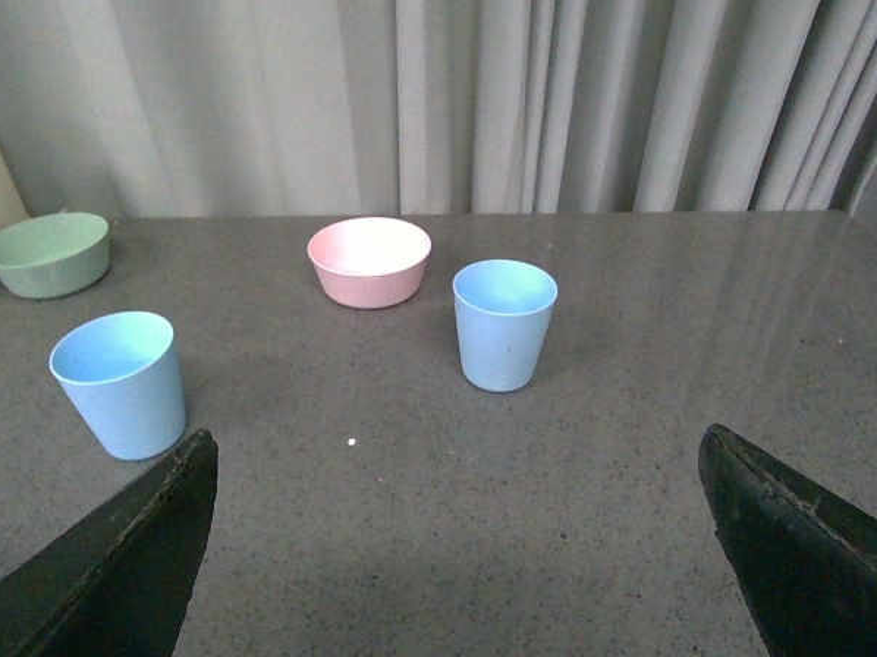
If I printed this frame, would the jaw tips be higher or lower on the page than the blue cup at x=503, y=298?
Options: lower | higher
lower
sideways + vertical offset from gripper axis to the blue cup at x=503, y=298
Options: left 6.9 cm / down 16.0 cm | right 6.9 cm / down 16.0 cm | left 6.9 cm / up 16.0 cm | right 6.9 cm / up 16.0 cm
right 6.9 cm / down 16.0 cm
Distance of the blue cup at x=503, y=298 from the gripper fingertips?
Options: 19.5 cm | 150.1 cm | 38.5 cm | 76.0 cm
38.5 cm
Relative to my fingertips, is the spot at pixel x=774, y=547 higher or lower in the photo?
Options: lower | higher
lower
